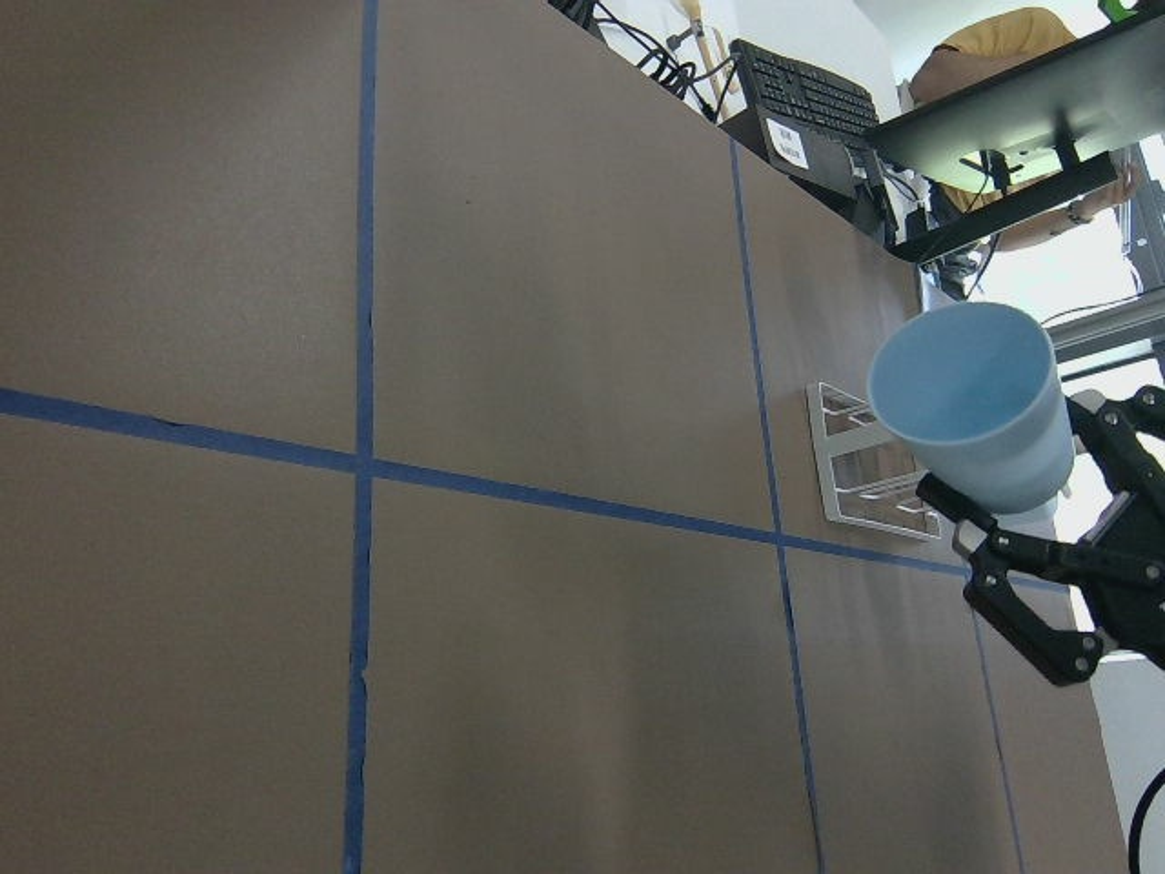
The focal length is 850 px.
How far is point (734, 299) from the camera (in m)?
0.75
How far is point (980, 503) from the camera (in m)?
0.41
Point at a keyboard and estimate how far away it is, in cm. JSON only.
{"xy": [803, 91], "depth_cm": 121.7}
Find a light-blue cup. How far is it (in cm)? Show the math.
Pixel: (965, 383)
Opposite edges: (908, 322), (1065, 479)
Size in pixels = √((1065 − 908)² + (479 − 322)²) = 222 px
Real size ≈ 10.5 cm
Depth = focal length × real size ÷ size in pixels = 850 × 10.5 ÷ 222 = 40.2 cm
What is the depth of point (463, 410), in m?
0.49
